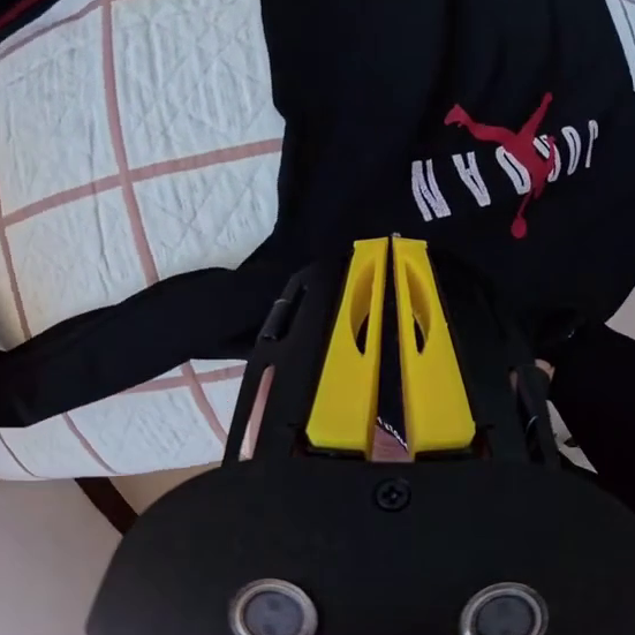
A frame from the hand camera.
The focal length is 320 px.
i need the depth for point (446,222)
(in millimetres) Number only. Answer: 262
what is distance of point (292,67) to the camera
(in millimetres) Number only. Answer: 212
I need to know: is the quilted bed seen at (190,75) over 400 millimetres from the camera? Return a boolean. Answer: False
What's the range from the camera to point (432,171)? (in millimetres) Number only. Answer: 247
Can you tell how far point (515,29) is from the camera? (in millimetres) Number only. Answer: 197
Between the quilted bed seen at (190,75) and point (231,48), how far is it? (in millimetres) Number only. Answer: 41
